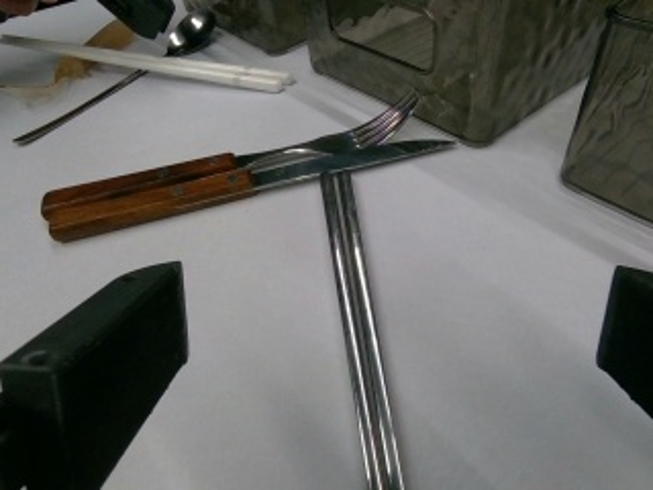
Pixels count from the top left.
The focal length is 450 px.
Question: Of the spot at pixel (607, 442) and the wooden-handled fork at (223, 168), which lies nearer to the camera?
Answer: The spot at pixel (607, 442), it seems.

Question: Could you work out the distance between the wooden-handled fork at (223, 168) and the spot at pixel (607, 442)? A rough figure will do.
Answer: Close to 196 mm.

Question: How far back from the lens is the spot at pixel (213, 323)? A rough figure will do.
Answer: Approximately 175 mm.

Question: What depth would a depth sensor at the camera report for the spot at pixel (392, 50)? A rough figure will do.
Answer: 242 mm.

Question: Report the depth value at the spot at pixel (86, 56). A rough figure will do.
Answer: That's 352 mm.

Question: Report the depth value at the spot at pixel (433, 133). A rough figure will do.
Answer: It's about 243 mm away.

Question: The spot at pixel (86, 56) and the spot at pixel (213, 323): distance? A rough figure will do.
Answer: approx 289 mm

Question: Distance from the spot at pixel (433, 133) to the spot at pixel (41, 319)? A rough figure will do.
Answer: Roughly 207 mm.

